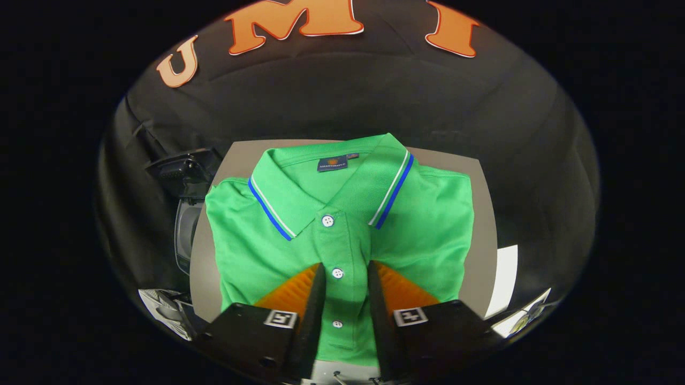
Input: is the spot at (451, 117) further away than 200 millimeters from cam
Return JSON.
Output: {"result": true}
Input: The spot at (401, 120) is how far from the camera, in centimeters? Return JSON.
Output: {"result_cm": 50.5}
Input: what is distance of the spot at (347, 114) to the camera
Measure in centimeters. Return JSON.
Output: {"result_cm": 51.7}
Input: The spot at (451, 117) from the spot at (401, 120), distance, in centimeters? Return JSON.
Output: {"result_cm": 17.7}
